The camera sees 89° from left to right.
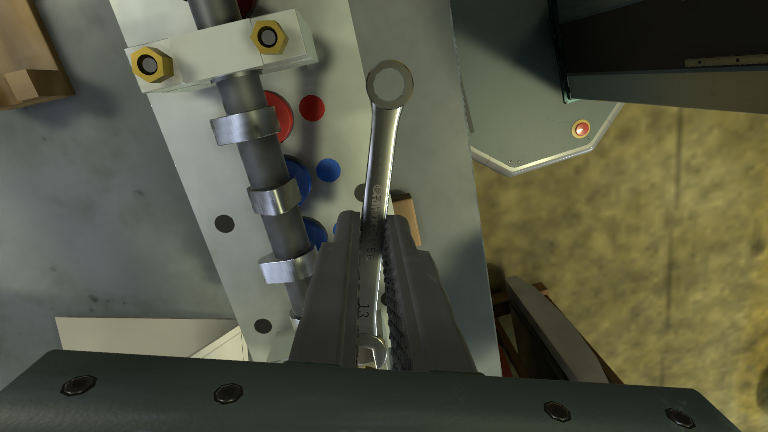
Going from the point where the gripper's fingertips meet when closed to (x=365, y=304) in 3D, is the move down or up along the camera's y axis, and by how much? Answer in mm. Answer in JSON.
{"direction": "down", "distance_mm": 39}

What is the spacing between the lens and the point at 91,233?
377mm

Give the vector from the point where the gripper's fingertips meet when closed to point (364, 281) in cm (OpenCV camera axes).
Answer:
(-0.4, 2.6, 0.2)

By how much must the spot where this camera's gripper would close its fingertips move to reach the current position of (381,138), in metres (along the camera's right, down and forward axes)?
(0.006, -0.046, -0.023)

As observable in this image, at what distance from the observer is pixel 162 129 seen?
24.1 cm

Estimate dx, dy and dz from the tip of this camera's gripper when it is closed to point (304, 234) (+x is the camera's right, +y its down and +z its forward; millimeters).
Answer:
(-40, 1, 20)

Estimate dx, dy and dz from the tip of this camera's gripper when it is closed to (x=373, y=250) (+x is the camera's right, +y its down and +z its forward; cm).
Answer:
(0.1, 0.9, -0.4)

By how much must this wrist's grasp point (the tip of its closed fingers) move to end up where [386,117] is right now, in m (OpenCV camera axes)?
(0.008, -0.055, -0.027)

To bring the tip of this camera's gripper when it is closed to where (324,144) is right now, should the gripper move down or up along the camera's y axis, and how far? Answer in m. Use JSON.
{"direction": "up", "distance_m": 0.055}

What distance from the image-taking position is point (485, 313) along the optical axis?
430 millimetres

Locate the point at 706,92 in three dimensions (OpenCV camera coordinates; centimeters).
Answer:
(46.7, -17.9, 56.6)

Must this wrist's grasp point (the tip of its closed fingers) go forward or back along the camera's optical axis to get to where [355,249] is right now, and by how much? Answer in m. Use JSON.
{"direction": "back", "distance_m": 0.051}

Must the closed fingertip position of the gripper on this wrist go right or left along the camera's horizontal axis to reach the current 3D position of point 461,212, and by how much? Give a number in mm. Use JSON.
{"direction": "right", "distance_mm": 84}

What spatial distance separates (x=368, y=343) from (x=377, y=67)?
14.8 cm

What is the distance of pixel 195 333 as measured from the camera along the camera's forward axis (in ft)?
1.365

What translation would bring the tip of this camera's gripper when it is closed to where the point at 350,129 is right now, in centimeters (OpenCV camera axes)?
(-1.4, -6.4, 3.9)

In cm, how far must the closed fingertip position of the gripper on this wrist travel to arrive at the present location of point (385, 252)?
1.9

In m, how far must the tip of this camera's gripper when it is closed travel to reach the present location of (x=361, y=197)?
0.058
